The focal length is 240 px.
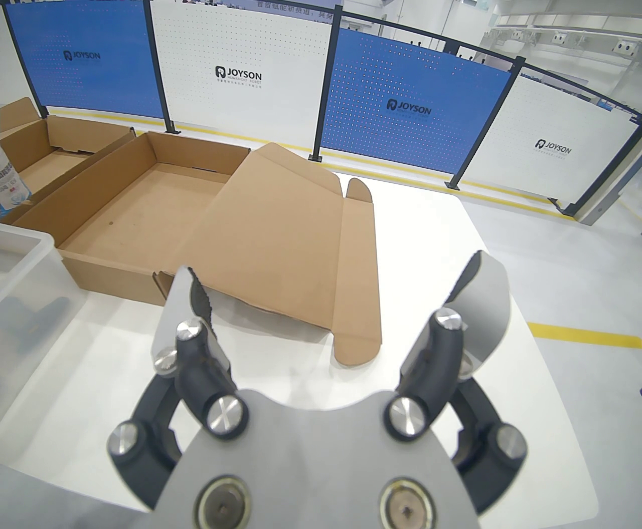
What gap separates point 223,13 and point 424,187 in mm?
2256

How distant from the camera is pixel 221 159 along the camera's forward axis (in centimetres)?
47.9

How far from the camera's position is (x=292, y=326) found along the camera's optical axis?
298 millimetres

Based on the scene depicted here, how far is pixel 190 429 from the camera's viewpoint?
0.207 meters

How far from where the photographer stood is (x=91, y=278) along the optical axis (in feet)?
0.869

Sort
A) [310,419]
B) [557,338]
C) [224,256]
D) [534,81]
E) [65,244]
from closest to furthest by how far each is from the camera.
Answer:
[310,419] < [224,256] < [65,244] < [557,338] < [534,81]

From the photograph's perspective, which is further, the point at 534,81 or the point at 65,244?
the point at 534,81

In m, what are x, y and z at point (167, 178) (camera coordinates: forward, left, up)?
(0.461, 0.300, 0.153)

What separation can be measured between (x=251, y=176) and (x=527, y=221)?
278.0cm

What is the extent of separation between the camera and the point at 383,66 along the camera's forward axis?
187.7 cm

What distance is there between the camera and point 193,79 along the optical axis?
2.070 m

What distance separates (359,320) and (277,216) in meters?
0.196

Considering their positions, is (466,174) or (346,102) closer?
(346,102)

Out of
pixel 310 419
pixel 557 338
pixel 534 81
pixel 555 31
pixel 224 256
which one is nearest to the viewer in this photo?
pixel 310 419

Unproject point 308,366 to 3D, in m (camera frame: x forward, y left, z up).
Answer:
(0.267, 0.012, -0.125)

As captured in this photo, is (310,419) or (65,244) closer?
(310,419)

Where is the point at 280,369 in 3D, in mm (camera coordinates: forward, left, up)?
(261, 44, -125)

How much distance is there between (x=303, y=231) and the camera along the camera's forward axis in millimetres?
376

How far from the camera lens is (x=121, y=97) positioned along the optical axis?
7.148ft

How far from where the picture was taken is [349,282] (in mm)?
352

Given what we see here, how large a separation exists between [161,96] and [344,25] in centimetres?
177.0

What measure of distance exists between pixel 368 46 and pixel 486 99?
42.75 inches

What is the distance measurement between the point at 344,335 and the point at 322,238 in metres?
0.159
